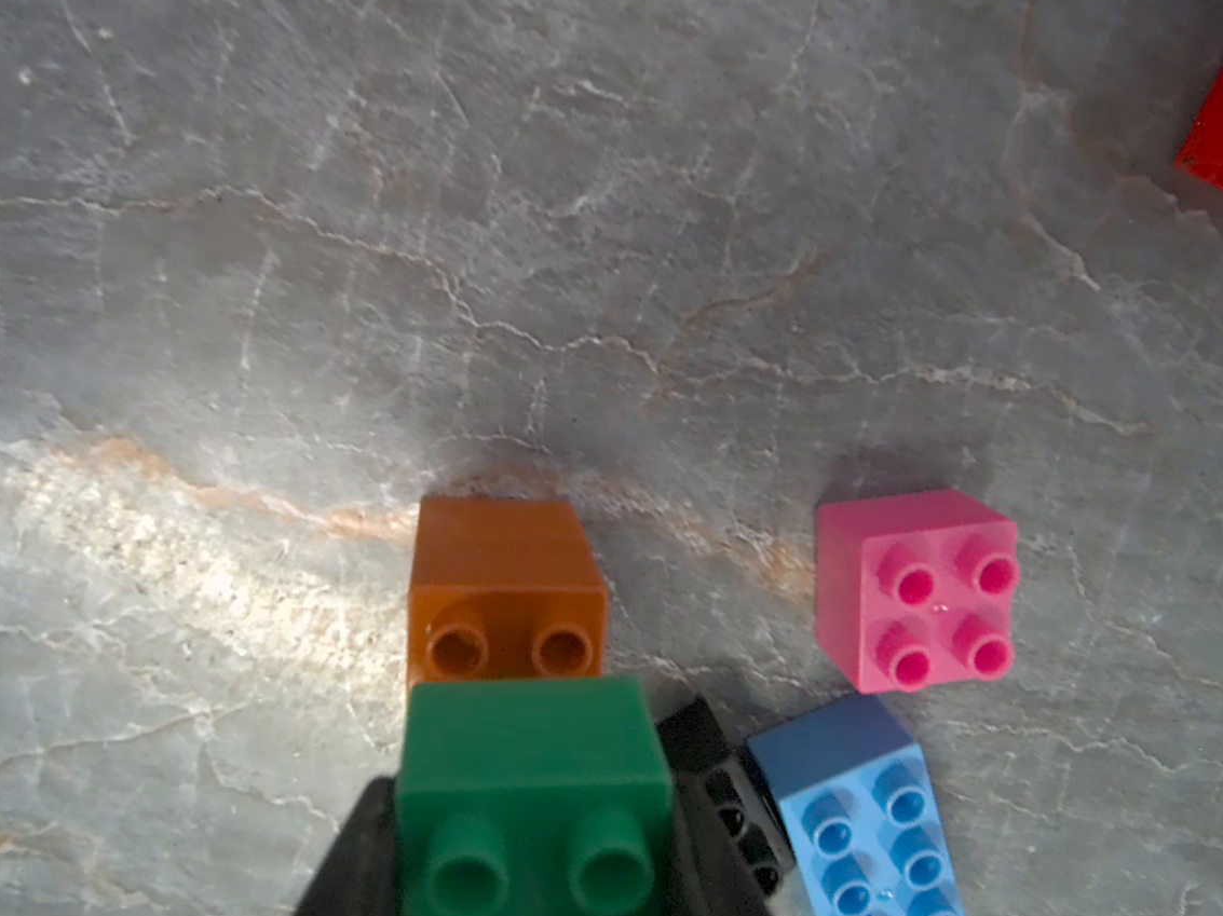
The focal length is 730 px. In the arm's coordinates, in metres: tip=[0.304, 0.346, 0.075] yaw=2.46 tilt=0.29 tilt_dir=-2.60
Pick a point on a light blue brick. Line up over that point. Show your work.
Light blue brick: pixel (843, 766)
Spot straight below the gripper: (526, 827)
Offset right in the picture: about 0.072 m
Offset up in the picture: about -0.029 m, ignoring height (the point only appears above the landing spot because of the viewpoint)
Picture right, in the arm's axes = (cos(yaw), sin(yaw)) = (cos(2.46), sin(2.46)) = (-0.777, 0.630)
Picture up, in the arm's axes = (-sin(yaw), cos(yaw)) = (-0.630, -0.777)
Move = offset right * picture right + offset up * picture up = 0.072 * (-0.777, 0.630) + (-0.029) * (-0.630, -0.777) = (-0.038, 0.068) m
New position = tip + move = (0.304, 0.346) + (-0.038, 0.068) = (0.266, 0.414) m
Length of the move = sqrt((-0.038)^2 + 0.068^2) = 0.078 m
Already lined up (within 0.02 m)? 0.078 >= 0.02, so no
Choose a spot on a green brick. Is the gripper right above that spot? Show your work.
Green brick: pixel (533, 793)
Spot straight below the gripper: (526, 827)
Offset right in the picture: about -0.001 m
Offset up in the picture: about 0.014 m
Picture right, in the arm's axes = (cos(yaw), sin(yaw)) = (cos(2.46), sin(2.46)) = (-0.777, 0.630)
Picture up, in the arm's axes = (-sin(yaw), cos(yaw)) = (-0.630, -0.777)
Move = offset right * picture right + offset up * picture up = -0.001 * (-0.777, 0.630) + 0.014 * (-0.630, -0.777) = (-0.008, -0.012) m
New position = tip + move = (0.304, 0.346) + (-0.008, -0.012) = (0.296, 0.334) m
Length of the move = sqrt((-0.008)^2 + (-0.012)^2) = 0.014 m
Lined up (within 0.02 m)? 0.014 < 0.02, so yes
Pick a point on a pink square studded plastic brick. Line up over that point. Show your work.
Pink square studded plastic brick: pixel (915, 555)
Spot straight below the gripper: (526, 827)
Offset right in the picture: about 0.079 m
Offset up in the picture: about 0.017 m
Picture right, in the arm's axes = (cos(yaw), sin(yaw)) = (cos(2.46), sin(2.46)) = (-0.777, 0.630)
Picture up, in the arm's axes = (-sin(yaw), cos(yaw)) = (-0.630, -0.777)
Move = offset right * picture right + offset up * picture up = 0.079 * (-0.777, 0.630) + 0.017 * (-0.630, -0.777) = (-0.072, 0.037) m
New position = tip + move = (0.304, 0.346) + (-0.072, 0.037) = (0.232, 0.383) m
Length of the move = sqrt((-0.072)^2 + 0.037^2) = 0.081 m
Already lined up (within 0.02 m)? 0.081 >= 0.02, so no
